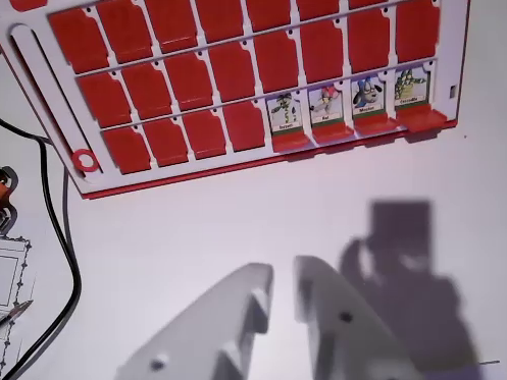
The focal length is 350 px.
Query: how far away is the red board from the camera in this shot
Report lengths in m. Tell me briefly.
Result: 0.247 meters.
Query: How far off is the white table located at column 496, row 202 from whoever took this picture (m)? Tell me briefly.
Result: 0.269 meters or so.
Query: Does the red board have a width larger than 0.01 meters?
Result: Yep.
